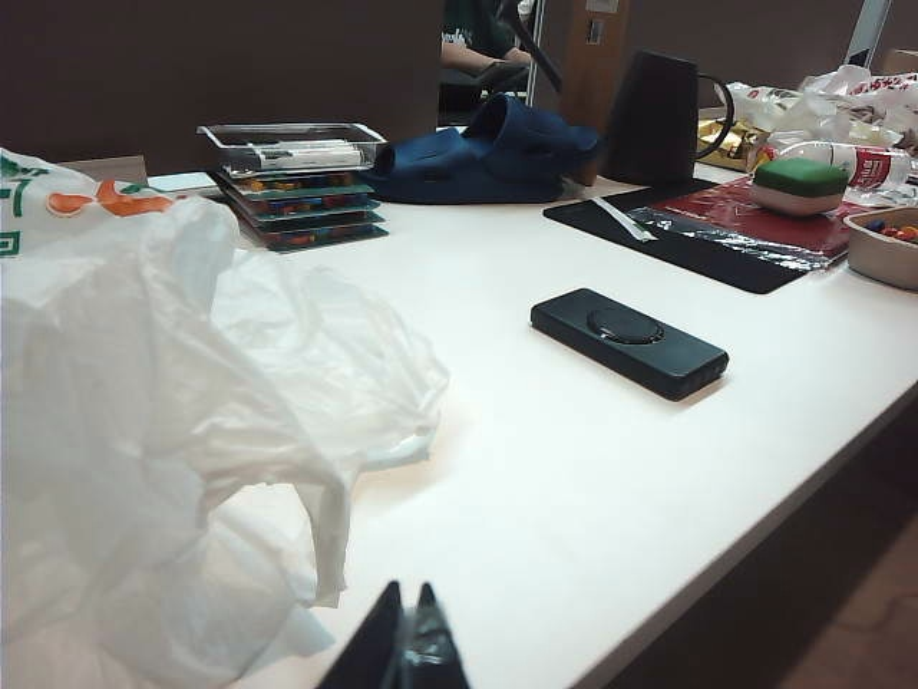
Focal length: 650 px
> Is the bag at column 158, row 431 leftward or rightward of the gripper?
left
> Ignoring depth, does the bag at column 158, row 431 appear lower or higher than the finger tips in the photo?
higher
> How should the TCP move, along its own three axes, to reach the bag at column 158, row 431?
8.8 cm to the left, 4.2 cm down, 9.8 cm forward
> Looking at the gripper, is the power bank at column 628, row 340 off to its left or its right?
right
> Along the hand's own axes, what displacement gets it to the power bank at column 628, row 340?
12.0 cm to the right, 14.7 cm down, 35.3 cm forward
